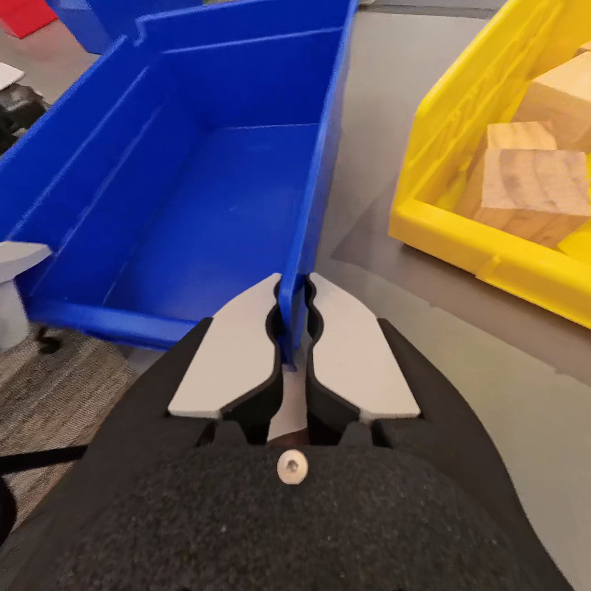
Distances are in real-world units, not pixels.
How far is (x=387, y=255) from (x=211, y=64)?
263 millimetres

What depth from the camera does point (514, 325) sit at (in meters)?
0.163

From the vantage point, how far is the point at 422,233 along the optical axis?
15.8 centimetres

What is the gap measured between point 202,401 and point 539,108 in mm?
292

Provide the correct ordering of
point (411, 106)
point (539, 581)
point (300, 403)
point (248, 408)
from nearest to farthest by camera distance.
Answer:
point (539, 581) < point (248, 408) < point (300, 403) < point (411, 106)

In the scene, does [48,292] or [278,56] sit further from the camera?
[278,56]

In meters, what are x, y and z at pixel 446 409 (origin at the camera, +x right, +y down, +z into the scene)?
(0.039, 0.030, 0.064)

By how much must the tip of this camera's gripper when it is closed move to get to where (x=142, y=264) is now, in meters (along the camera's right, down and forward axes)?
(-0.146, -0.019, 0.095)

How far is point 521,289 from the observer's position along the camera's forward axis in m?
0.143

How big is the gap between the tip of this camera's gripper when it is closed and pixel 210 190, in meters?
0.186

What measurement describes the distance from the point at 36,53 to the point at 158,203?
933mm

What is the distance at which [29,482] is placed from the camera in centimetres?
84.2

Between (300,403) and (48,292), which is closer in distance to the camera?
(300,403)

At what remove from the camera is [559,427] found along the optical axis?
13.8 cm

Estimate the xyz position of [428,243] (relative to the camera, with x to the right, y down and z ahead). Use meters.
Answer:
(0.087, -0.034, 0.162)

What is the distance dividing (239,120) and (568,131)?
30.4cm

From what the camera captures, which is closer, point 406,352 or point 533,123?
point 406,352

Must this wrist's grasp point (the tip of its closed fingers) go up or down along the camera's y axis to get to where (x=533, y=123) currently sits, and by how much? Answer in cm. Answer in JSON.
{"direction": "up", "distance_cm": 11.4}

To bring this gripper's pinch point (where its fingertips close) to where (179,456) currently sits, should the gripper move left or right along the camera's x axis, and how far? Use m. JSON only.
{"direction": "left", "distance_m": 0.023}

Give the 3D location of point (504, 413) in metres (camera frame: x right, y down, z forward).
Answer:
(0.122, 0.069, 0.144)

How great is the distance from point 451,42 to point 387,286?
36.4 cm

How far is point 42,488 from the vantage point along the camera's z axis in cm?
82.7

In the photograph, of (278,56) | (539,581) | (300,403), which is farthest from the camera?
(278,56)

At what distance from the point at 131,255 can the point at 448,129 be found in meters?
0.279

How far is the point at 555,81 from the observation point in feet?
0.576

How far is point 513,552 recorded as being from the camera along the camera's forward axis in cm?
4.0

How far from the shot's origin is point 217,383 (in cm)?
7.0
